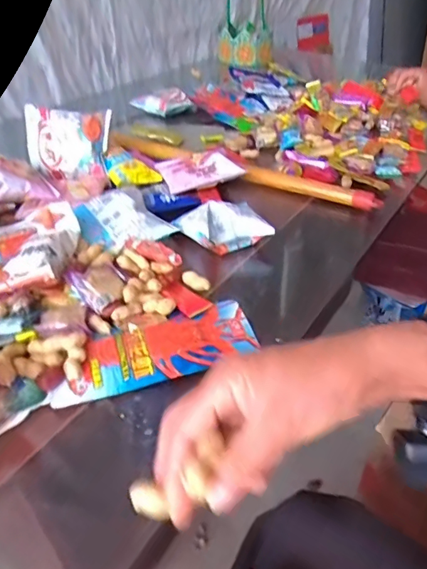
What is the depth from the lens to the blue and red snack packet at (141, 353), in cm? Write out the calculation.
Opposite edges: (50, 396), (255, 335)
Actual size parallel to the image plane ~ 21.5 cm
Size in pixels = sqrt((255 - 50)**2 + (396 - 335)**2) = 214 px
Focal length ~ 480 px
Depth = focal length * actual size / size in pixels = 480 * 21.5 / 214 = 48.2 cm
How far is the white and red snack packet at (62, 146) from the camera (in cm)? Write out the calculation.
Opposite edges: (26, 139), (109, 139)
Actual size parallel to the image plane ~ 12.5 cm
Size in pixels = 109 - 26 = 83 px
Depth = focal length * actual size / size in pixels = 480 * 12.5 / 83 = 72.3 cm
